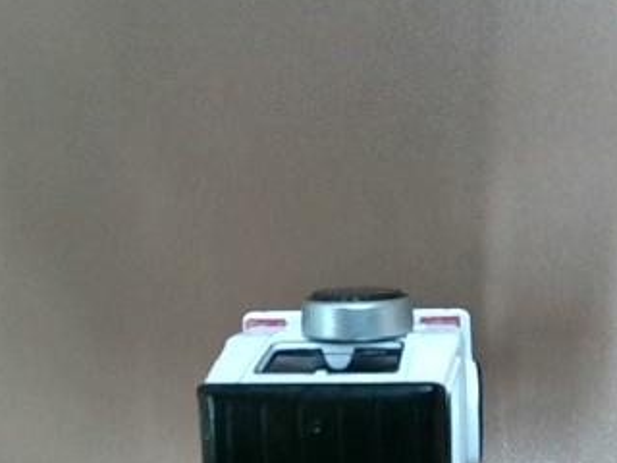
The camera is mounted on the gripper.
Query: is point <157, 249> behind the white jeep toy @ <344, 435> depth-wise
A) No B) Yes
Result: B)
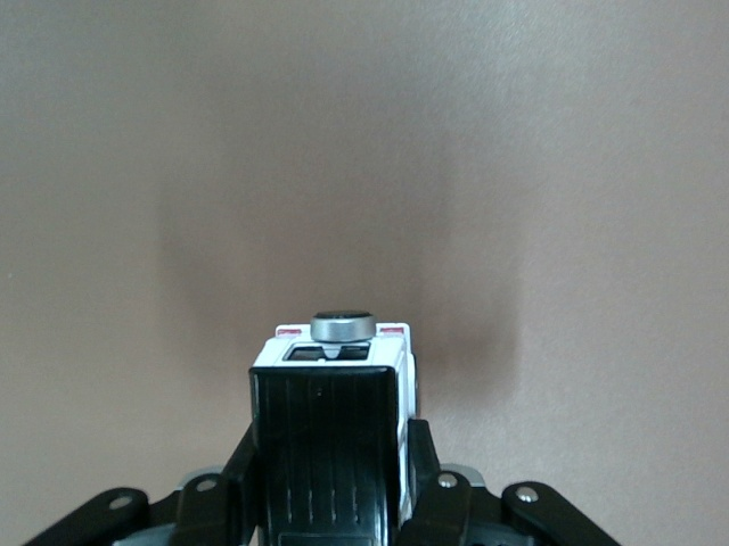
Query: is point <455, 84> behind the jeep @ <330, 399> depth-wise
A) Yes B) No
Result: A)
